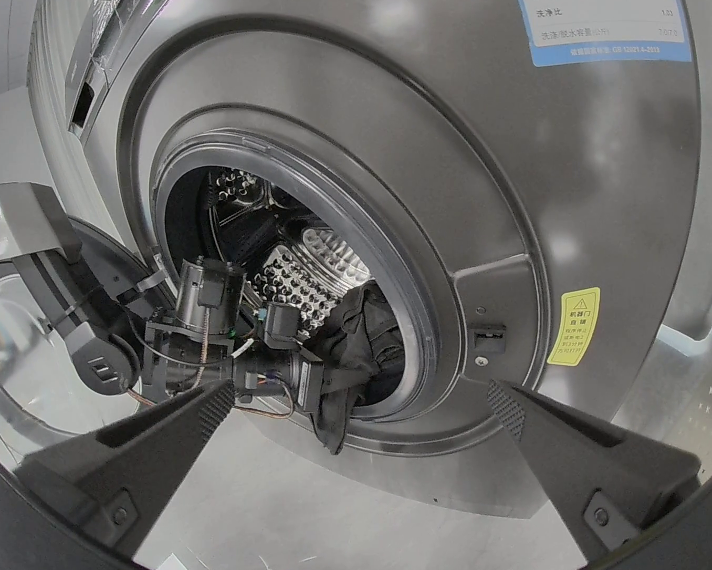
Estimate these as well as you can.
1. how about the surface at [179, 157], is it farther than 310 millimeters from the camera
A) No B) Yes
A)
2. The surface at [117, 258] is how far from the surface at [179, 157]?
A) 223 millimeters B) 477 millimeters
A)
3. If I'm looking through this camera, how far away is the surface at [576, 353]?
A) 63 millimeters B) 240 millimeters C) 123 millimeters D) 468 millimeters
C)
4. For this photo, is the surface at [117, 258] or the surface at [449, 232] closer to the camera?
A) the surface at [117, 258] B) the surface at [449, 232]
B)
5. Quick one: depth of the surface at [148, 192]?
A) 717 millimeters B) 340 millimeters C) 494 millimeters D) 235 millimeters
D)
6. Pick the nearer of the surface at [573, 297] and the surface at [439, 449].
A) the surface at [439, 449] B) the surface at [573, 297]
B)
